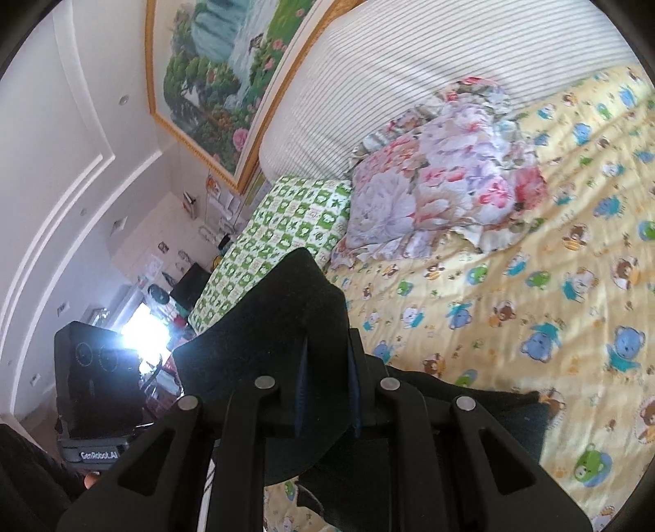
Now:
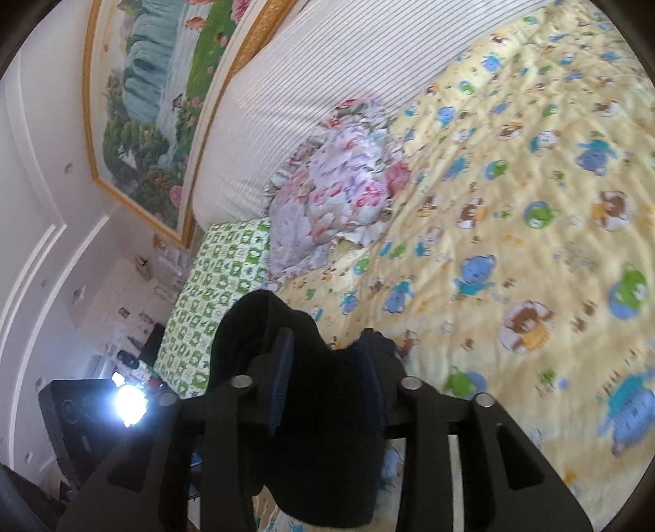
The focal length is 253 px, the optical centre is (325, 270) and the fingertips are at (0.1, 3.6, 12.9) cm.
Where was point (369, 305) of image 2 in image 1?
[497, 334]
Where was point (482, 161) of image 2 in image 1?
[636, 214]
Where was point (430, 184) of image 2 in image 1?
[576, 211]
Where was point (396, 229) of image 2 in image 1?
[531, 248]
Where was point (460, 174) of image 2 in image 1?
[615, 217]
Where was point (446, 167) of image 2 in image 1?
[595, 200]
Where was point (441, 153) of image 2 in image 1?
[590, 180]
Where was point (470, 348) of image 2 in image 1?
[612, 429]
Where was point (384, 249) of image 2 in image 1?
[515, 268]
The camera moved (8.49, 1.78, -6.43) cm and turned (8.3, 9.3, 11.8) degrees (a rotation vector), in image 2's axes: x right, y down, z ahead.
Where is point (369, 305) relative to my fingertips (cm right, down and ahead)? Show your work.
In image 1: (497, 334)
Lens distortion: too large to triangulate
Estimated depth ≈ 26.0 cm
Right of the camera ≈ 4.7 cm
Down from the camera ≈ 3.6 cm
Offset = (right, down, depth) - fingertips = (4.7, 3.6, 26.0) - (0.1, 3.6, 12.9) = (4.6, 0.0, 13.1) cm
Would closing now pinch that exact spot? no
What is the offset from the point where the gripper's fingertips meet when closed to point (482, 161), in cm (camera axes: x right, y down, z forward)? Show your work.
In image 1: (636, 214)
Lens distortion: too large to triangulate
Estimated depth ≈ 19.0 cm
Right of the camera ≈ 14.9 cm
Down from the camera ≈ -10.3 cm
Offset = (right, down, depth) - fingertips = (14.9, -10.3, 19.0) - (0.1, 3.6, 12.9) = (14.8, -13.9, 6.1) cm
Would closing now pinch that exact spot? no
